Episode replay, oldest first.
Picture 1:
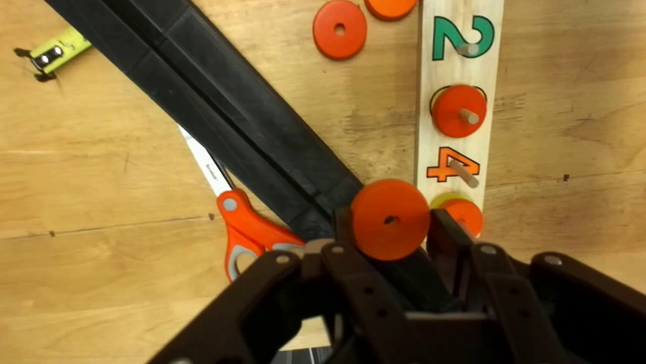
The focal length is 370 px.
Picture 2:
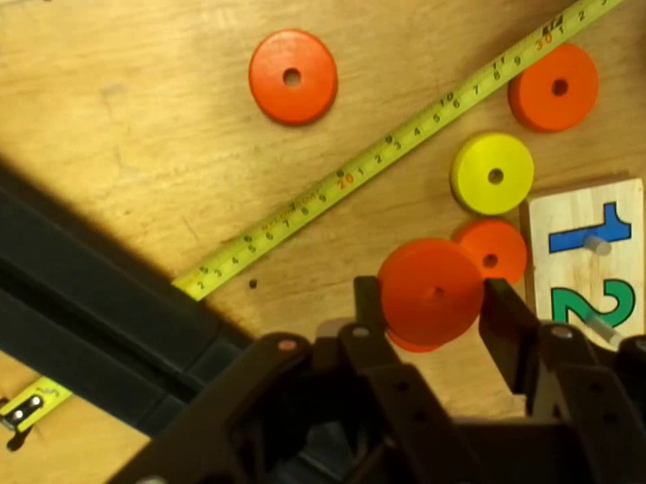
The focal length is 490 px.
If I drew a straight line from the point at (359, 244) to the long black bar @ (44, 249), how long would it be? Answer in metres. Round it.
0.13
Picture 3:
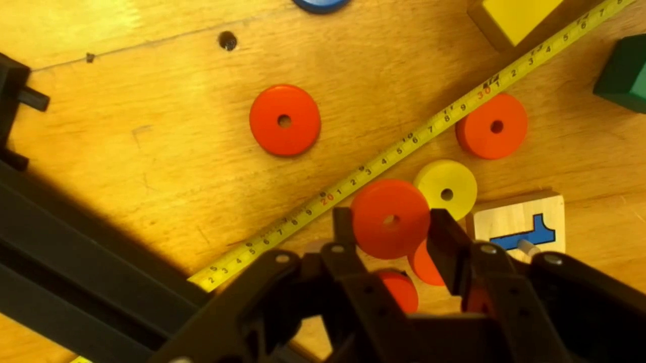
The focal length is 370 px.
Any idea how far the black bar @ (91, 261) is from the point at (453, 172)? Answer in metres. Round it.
0.19
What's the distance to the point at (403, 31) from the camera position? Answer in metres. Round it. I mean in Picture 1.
0.26
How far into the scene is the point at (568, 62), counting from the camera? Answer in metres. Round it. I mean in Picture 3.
0.20
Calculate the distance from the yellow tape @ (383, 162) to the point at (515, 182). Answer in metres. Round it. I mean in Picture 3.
0.08
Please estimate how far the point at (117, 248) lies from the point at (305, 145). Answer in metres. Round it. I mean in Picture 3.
0.11
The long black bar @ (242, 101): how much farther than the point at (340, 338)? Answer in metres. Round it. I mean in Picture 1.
0.15
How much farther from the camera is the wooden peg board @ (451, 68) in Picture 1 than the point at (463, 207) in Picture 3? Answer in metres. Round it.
0.05
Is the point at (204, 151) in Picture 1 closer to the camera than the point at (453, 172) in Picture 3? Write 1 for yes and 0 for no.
0
